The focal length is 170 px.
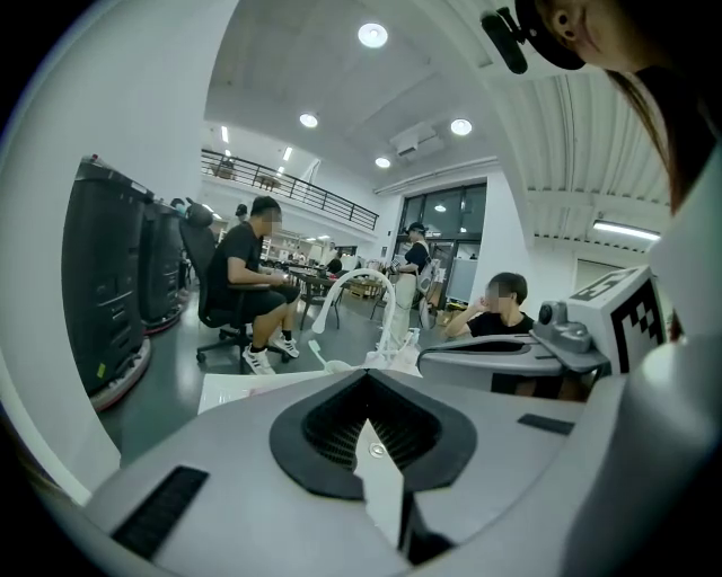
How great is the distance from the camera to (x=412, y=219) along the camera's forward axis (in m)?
6.31

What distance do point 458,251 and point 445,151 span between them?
3.44m

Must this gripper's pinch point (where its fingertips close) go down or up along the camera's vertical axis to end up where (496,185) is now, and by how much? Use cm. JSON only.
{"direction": "up", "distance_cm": 279.6}

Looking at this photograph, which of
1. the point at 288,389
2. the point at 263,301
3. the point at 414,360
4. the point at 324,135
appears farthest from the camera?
the point at 324,135

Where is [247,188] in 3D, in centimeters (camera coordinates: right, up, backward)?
(-363.0, 306.1, -435.4)

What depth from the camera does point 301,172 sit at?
538.0cm

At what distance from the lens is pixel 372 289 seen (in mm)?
5660

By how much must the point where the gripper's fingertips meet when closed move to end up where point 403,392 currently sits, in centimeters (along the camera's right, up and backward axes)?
(1.1, 0.2, 3.8)

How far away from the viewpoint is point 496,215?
3.59m

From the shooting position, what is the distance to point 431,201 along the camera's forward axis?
225.66 inches

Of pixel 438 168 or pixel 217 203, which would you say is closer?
pixel 217 203

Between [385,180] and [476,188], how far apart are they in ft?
12.03

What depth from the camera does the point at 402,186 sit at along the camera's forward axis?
19.642ft

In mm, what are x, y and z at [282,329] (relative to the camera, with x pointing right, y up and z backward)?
(-637, -354, -1261)

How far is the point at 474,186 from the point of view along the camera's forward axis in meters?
4.48

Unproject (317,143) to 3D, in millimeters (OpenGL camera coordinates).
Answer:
(-1537, 4851, -4723)

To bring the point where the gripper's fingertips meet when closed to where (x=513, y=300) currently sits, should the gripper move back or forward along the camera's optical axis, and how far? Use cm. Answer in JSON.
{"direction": "forward", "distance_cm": 67.1}

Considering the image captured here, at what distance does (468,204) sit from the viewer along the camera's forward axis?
15.259ft

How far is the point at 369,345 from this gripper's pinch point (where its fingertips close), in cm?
204.1

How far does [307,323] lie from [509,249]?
466.3 cm

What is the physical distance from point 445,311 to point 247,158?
7.75 meters

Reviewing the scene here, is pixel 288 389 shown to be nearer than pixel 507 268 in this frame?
Yes

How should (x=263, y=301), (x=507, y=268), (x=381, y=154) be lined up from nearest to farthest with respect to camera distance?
(x=263, y=301) → (x=507, y=268) → (x=381, y=154)

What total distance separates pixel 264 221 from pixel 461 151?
6.07 m

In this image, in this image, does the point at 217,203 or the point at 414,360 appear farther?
the point at 217,203

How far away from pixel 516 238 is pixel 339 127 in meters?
6.01

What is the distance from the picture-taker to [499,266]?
11.567 ft
